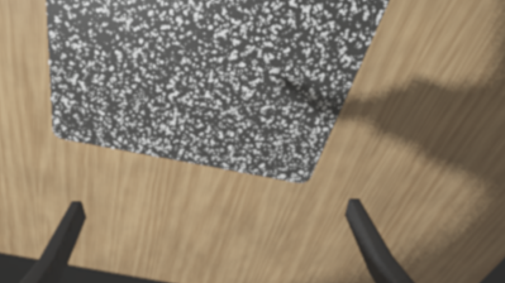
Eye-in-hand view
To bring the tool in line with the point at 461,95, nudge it right.
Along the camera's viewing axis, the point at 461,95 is 32 cm out.
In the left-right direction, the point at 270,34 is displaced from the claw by 5 cm to the right.
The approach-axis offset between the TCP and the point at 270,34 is 20 cm.
